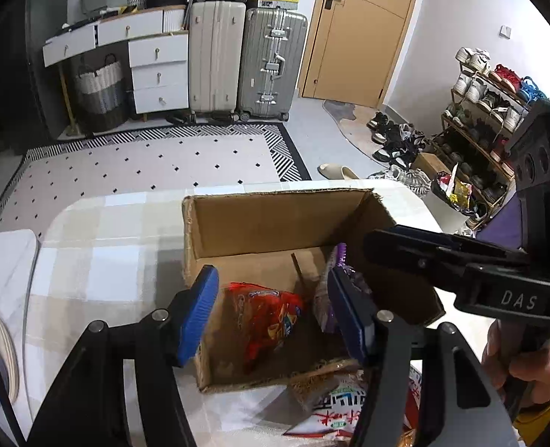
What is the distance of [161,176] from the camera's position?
1155 millimetres

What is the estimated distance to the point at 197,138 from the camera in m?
1.436

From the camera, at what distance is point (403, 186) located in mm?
435

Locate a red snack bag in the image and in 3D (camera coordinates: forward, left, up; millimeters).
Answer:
(268, 317), at (194, 6, -84)

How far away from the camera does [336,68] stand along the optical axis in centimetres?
206.3

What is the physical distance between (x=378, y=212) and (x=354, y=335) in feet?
0.587

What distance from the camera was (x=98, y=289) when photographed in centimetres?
21.2

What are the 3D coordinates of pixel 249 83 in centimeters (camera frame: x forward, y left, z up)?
(142.9, 18.5, 100.5)

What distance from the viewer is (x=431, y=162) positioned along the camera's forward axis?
1.413 meters

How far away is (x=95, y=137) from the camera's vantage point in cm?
131.8

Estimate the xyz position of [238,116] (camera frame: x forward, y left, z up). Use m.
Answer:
(1.651, 0.289, 0.835)

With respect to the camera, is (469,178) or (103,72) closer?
(103,72)

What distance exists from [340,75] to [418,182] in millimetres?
1642

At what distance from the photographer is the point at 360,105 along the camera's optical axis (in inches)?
99.00

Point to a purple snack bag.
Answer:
(334,263)

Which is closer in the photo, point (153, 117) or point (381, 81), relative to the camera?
point (153, 117)

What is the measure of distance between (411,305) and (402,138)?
6.954 ft

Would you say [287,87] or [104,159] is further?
[287,87]

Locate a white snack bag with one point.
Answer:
(339, 407)

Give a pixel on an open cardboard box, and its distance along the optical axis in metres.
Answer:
(280, 219), 0.238 metres

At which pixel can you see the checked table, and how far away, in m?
(111, 245), 0.256 m

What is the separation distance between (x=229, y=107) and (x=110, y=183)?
103.3cm
